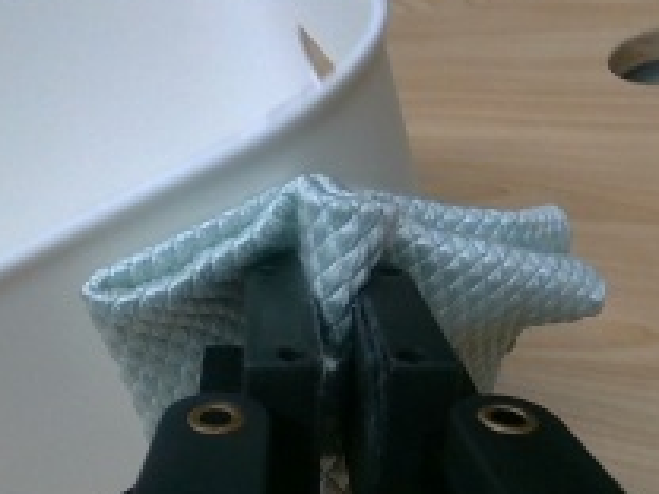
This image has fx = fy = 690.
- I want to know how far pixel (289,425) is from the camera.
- I'd say 7.6 centimeters.
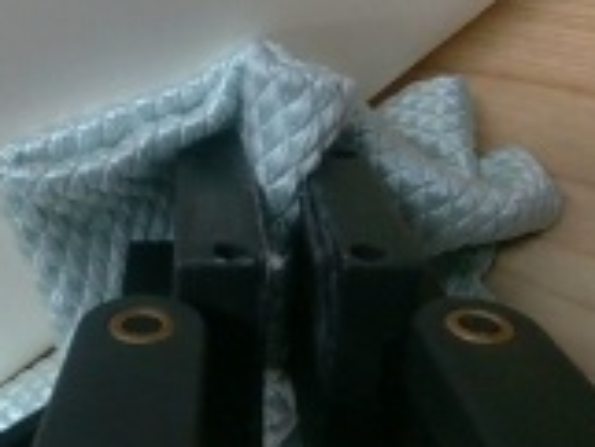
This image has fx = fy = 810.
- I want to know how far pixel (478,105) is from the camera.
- I'd say 12.9 centimeters.
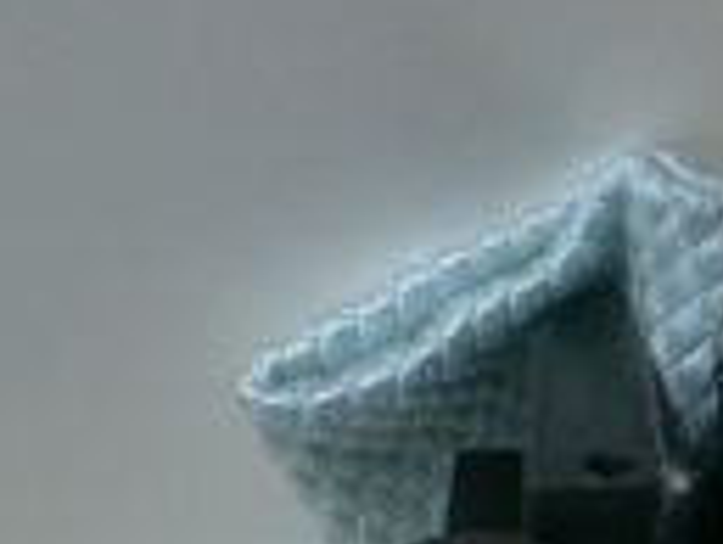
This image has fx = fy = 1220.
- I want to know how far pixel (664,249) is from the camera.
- I'd say 9.7 centimeters.
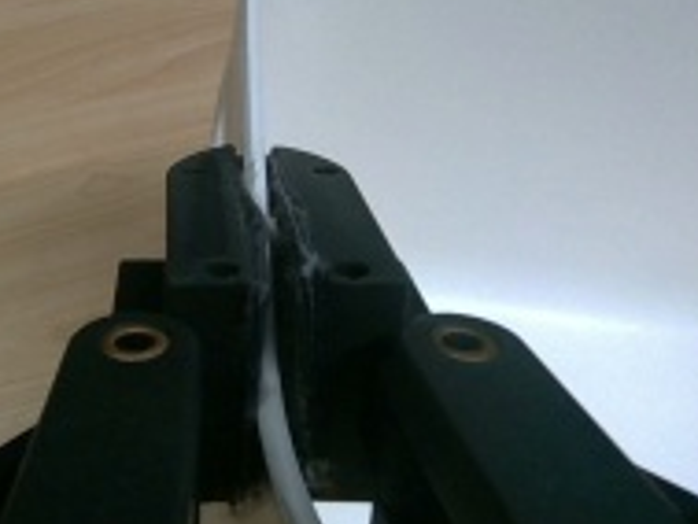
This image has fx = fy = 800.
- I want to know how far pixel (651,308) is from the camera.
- I'd say 29.0 centimeters.
